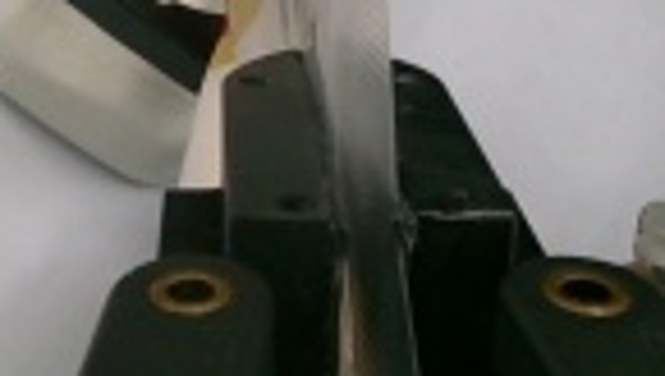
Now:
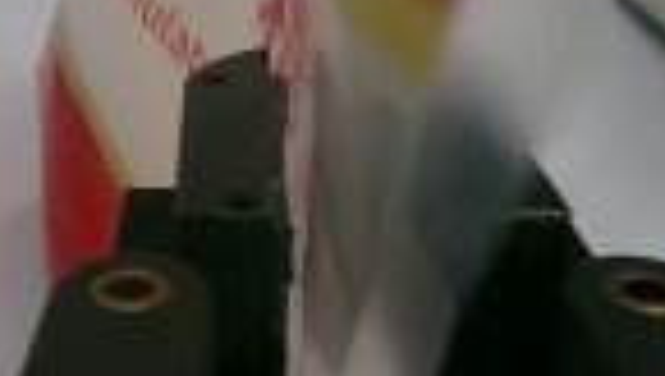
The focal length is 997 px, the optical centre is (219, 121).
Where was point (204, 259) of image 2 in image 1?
on the gripper
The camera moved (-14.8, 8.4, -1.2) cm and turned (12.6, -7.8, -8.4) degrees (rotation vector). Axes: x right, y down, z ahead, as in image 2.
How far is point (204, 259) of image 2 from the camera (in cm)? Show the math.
In image 1: it moves with the camera, so can't triangulate
Depth by eye ≈ 8.2 cm
